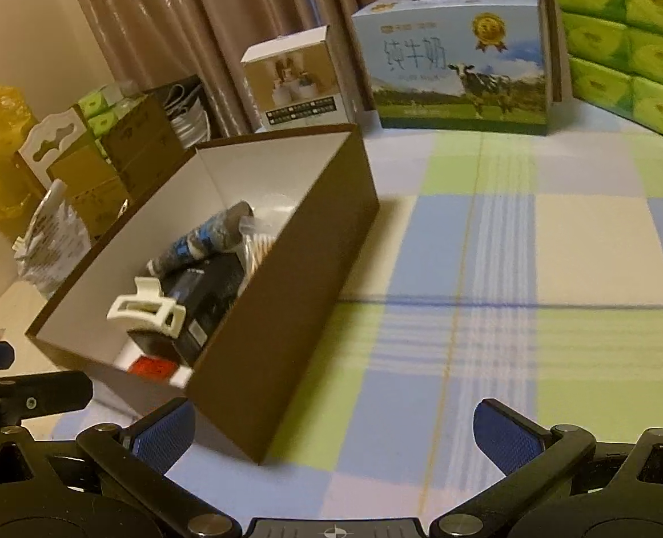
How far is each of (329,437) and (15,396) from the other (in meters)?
0.241

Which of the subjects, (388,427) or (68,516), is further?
(388,427)

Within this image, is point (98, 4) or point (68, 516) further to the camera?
point (98, 4)

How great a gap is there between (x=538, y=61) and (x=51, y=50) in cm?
193.9

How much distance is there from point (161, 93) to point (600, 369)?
166.5 centimetres

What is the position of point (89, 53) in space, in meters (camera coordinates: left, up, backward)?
(1.139, 1.044, -1.603)

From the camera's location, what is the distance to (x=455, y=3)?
1.600 ft

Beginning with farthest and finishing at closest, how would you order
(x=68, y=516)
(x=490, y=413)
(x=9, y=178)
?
1. (x=9, y=178)
2. (x=490, y=413)
3. (x=68, y=516)

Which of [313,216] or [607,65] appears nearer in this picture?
[313,216]

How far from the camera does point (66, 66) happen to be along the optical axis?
1.525 metres

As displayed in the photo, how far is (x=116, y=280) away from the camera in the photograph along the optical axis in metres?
0.453

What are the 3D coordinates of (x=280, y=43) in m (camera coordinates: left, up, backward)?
(0.079, 0.354, -0.599)

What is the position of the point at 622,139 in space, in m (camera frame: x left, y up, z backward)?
(-0.425, 0.199, -0.503)

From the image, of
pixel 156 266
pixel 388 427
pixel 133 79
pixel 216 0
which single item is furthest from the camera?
pixel 133 79

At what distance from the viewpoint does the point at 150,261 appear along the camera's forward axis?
0.462 metres

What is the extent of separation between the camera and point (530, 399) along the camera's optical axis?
0.967 feet

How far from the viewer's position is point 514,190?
482 millimetres

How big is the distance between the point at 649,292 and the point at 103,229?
1368mm

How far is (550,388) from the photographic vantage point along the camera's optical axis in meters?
0.295

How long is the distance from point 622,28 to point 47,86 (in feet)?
6.568

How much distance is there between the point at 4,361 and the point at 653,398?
1.557ft

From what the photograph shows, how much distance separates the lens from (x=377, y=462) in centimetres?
29.3

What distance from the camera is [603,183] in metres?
0.447
